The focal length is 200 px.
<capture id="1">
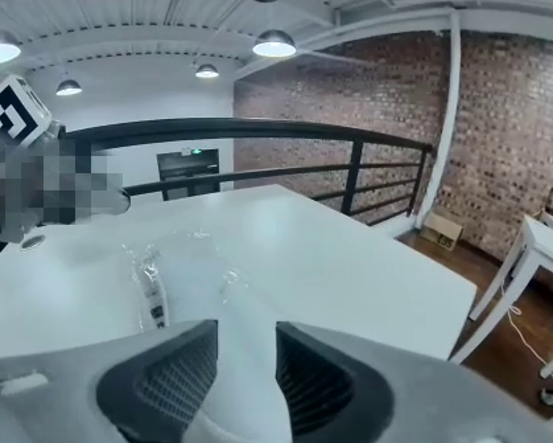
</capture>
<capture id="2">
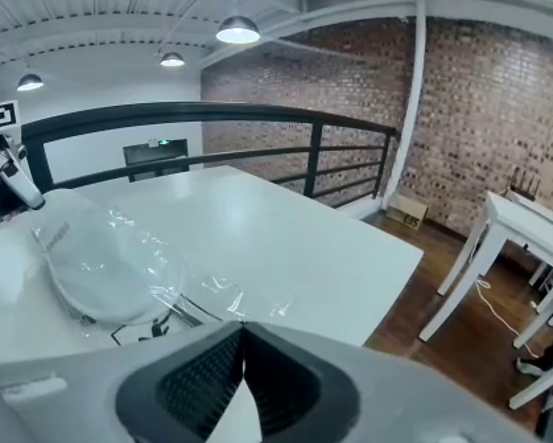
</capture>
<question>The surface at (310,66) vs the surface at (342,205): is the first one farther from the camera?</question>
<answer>yes</answer>
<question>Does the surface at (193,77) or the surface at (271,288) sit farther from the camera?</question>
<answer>surface at (193,77)</answer>
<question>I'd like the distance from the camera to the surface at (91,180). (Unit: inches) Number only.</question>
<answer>21</answer>
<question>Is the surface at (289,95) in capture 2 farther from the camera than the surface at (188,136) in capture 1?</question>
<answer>yes</answer>
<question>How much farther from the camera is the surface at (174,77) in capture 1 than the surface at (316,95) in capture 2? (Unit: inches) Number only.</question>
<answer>51</answer>
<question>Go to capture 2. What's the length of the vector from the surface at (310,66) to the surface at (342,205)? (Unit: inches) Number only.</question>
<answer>91</answer>
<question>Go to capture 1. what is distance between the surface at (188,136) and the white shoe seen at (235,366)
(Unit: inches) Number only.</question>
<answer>28</answer>
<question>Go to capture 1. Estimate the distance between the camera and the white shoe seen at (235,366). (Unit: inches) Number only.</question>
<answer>6</answer>
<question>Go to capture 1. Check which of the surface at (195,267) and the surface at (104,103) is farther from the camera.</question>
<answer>surface at (104,103)</answer>
